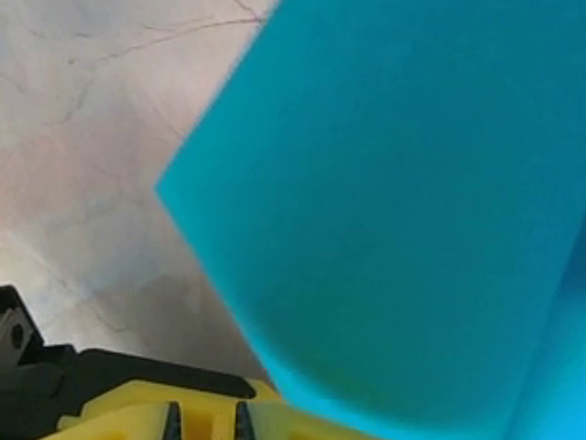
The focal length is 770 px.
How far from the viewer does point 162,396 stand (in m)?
0.157

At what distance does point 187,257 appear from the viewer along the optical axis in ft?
0.602

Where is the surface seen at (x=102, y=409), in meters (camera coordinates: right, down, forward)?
(-0.038, 0.038, 0.152)

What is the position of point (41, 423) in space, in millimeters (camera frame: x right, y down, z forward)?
(-49, 40, 148)

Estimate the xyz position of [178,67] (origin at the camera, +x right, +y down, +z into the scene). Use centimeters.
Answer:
(-2.4, -3.2, 15.6)

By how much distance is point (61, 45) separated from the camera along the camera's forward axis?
19.1 centimetres

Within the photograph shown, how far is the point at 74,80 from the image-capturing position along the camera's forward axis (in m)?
0.192

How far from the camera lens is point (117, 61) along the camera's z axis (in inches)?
6.79

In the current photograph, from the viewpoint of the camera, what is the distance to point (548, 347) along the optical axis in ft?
0.371

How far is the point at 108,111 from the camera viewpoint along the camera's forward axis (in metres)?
0.186

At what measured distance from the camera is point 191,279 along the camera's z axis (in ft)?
0.608

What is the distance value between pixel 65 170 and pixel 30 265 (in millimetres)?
68

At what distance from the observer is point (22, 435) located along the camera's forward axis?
0.146 m
